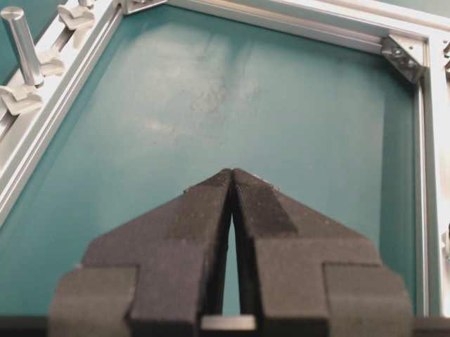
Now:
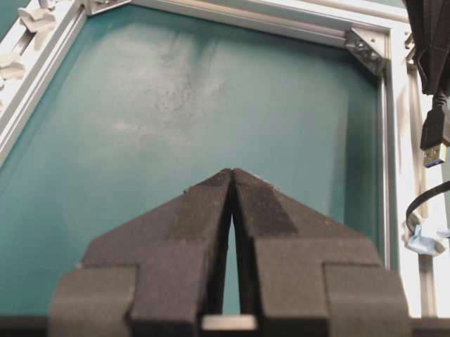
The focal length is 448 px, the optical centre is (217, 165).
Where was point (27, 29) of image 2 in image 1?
[66, 26]
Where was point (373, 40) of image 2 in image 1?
[410, 47]
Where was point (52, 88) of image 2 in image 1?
[88, 86]
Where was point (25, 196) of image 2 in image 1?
[61, 192]
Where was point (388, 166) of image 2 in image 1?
[426, 175]
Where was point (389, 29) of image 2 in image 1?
[427, 36]
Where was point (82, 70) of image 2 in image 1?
[117, 69]
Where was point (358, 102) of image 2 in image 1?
[395, 109]
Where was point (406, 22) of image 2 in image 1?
[445, 30]
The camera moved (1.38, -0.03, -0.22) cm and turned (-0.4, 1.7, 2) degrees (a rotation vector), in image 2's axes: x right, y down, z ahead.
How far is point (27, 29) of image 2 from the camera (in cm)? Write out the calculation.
Match in image 1: (66, 26)
Lens distortion: small
Without the rotation = (66, 26) rotated by (0.4, -1.7, -2) degrees = (46, 27)
Disparity in x = 46 - 27 = 19 px
Pixels from centre = 46 - 217 = -171 px
Depth = (focal length * move right - pixels from centre * move ahead) / disparity = (448 * 1.38 - (-171) * (-0.22)) / 19 = (618.24 - 37.62) / 19 = 580.62 / 19 = 30.6 cm
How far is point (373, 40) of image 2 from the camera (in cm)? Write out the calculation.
Match in image 1: (410, 47)
Lens distortion: small
Without the rotation = (410, 47) rotated by (0.4, -1.7, -2) degrees = (391, 39)
Disparity in x = 391 - 373 = 18 px
Pixels from centre = 391 - 217 = 174 px
Depth = (focal length * move right - pixels from centre * move ahead) / disparity = (448 * 1.38 - 174 * (-0.22)) / 18 = (618.24 - (-38.28)) / 18 = 656.52 / 18 = 36.5 cm
